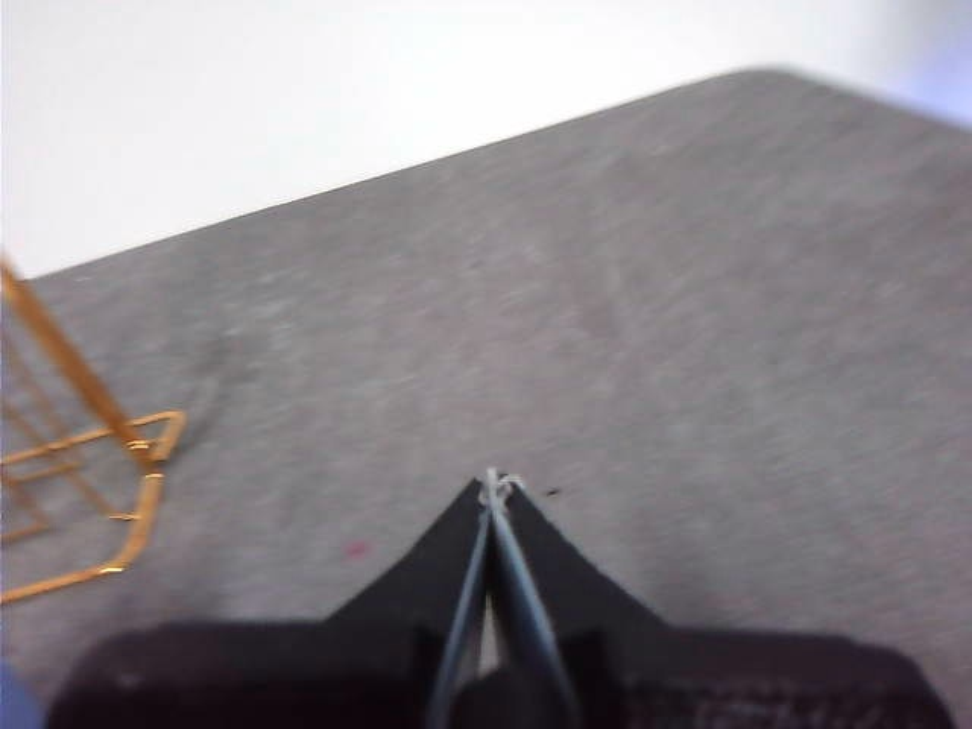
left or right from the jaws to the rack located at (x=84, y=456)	Left
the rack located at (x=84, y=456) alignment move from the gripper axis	Left: 247 millimeters / down: 129 millimeters
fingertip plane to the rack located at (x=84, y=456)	249 millimeters
